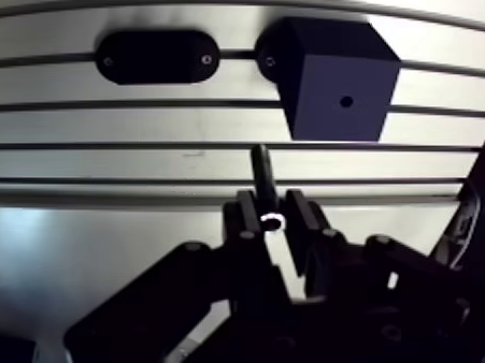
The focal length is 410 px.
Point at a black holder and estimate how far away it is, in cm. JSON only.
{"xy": [156, 55], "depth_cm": 32.5}
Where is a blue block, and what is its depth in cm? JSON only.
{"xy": [336, 76], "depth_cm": 27.3}
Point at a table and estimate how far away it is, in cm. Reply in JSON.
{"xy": [12, 250], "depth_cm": 51.6}
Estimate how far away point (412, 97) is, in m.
0.361
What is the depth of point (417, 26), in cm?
31.2
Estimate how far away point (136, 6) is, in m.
0.313
